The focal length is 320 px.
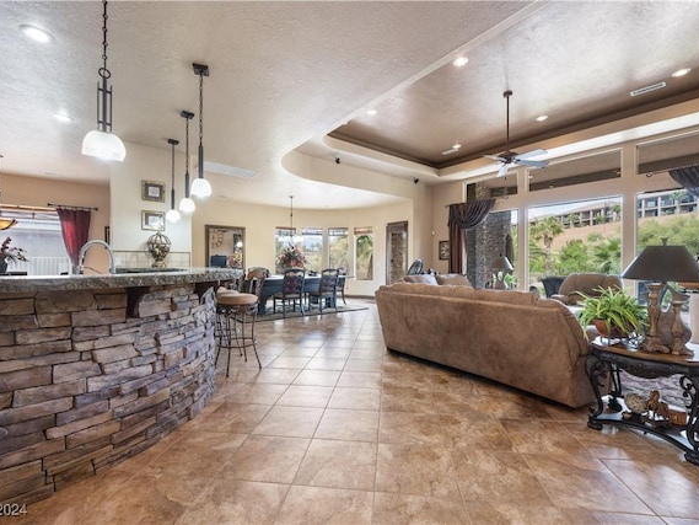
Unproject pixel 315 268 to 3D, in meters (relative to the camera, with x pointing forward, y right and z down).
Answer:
(11.01, -1.21, 0.22)

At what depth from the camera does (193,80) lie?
312 cm

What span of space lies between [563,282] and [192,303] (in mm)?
6025

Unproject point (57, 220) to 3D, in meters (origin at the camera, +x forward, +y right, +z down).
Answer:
(7.35, -6.79, -0.97)

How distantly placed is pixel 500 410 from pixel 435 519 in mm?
1364

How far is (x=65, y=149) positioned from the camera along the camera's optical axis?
16.8ft

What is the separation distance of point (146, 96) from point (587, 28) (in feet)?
15.5

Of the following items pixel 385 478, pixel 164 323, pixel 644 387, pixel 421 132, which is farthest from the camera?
pixel 421 132

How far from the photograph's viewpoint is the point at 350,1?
2151 mm

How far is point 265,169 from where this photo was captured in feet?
20.0

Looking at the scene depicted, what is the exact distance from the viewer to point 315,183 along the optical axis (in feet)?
23.2

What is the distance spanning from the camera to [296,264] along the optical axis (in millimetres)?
7859

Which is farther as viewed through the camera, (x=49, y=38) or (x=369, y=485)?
(x=49, y=38)

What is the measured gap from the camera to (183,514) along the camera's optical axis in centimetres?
150

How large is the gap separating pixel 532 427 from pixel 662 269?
1353 mm

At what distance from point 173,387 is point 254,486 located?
3.16 feet

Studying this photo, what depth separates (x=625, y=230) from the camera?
18.8 ft

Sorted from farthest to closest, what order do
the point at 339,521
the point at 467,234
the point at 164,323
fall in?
the point at 467,234, the point at 164,323, the point at 339,521

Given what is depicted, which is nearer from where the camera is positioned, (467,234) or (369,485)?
(369,485)

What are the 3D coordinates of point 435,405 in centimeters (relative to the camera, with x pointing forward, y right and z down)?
(265, 72, 120)

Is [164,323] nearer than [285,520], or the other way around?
[285,520]

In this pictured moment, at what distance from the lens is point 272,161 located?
18.6ft

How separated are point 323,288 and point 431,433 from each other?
534 centimetres
